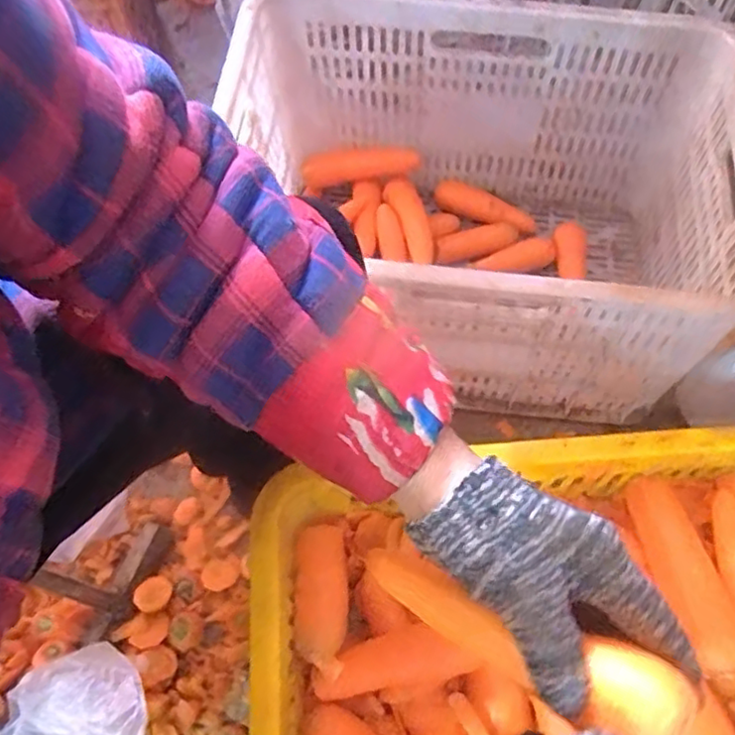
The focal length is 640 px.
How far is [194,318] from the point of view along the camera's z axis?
292 millimetres

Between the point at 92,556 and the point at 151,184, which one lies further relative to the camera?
the point at 92,556

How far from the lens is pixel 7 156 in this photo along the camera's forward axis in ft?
0.746

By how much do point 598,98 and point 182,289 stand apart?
0.644 metres

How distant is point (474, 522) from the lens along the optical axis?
0.874 feet

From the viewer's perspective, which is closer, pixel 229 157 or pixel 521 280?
pixel 229 157

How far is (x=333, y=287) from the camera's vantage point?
0.290m

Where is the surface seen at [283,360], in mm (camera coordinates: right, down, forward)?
(-37, -3, 286)

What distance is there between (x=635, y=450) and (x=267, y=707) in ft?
1.027

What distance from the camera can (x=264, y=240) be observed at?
0.291 meters

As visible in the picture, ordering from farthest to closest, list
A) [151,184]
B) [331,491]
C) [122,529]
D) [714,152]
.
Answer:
[122,529], [714,152], [331,491], [151,184]

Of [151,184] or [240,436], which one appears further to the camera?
[240,436]

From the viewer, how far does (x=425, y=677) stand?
45.6cm

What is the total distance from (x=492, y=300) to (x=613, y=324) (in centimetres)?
12.7

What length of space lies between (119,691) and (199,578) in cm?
13.6

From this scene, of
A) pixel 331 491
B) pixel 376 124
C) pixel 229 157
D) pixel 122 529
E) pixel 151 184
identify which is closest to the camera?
pixel 151 184

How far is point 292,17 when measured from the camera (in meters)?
0.727

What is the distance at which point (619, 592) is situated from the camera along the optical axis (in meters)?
0.264

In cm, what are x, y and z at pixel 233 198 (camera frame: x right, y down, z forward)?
(-5.9, -7.5, 29.3)

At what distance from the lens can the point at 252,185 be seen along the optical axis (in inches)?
11.77

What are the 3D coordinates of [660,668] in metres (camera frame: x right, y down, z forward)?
(0.123, 0.127, 0.253)

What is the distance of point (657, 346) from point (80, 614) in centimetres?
66.3

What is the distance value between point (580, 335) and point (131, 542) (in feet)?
1.787
